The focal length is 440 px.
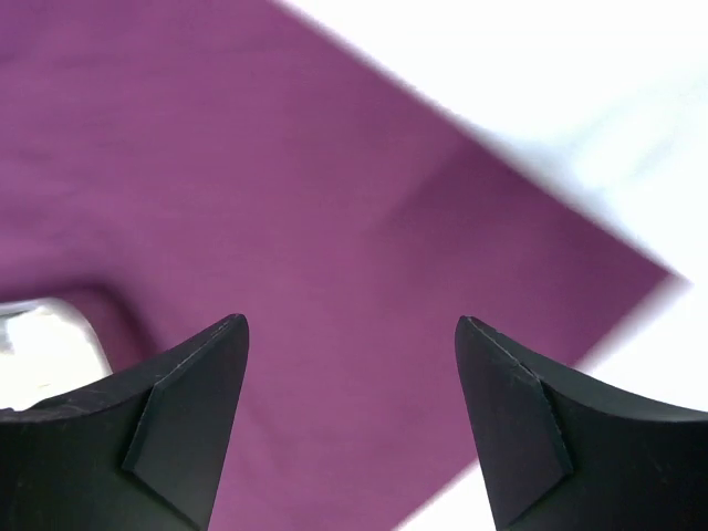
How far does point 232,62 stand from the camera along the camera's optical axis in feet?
0.682

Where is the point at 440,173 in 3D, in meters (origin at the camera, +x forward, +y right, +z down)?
(0.196, 0.040, -0.041)

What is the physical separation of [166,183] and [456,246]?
6.43 inches

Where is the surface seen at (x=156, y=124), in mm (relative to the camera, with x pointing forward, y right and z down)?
(233, -105, -75)

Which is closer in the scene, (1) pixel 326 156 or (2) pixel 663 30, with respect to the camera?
(2) pixel 663 30

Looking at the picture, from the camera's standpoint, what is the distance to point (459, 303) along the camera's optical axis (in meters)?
0.216

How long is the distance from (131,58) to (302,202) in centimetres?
11.7

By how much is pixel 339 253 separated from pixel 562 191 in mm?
109

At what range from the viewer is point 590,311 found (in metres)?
0.197

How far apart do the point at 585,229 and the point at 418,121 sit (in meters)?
0.086

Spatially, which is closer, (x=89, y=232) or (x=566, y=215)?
(x=566, y=215)

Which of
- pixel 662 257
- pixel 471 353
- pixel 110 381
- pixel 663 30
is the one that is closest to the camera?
pixel 110 381

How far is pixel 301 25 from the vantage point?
0.192 meters

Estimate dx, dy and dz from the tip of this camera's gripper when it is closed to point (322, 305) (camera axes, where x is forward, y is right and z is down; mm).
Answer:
(93, -13, 4)

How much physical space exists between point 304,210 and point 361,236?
0.106ft

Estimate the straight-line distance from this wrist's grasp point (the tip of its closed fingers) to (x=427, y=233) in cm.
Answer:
7.8

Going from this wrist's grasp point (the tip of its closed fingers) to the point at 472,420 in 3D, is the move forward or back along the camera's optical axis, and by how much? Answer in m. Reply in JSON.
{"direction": "back", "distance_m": 0.023}

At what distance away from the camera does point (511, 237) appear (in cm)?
19.7

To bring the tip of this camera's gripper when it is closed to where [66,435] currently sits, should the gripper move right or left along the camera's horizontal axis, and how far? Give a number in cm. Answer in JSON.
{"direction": "left", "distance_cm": 3.5}

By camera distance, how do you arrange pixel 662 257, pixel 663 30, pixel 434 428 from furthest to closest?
pixel 434 428, pixel 662 257, pixel 663 30

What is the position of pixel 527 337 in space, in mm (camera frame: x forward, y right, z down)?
(211, 85, 36)

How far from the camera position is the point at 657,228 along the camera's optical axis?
17.7 centimetres

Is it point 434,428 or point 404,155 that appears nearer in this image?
point 404,155

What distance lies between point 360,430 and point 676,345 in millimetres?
170

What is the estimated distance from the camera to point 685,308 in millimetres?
184

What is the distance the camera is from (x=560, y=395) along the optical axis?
3.01 inches

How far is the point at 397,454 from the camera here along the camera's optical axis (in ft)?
0.861
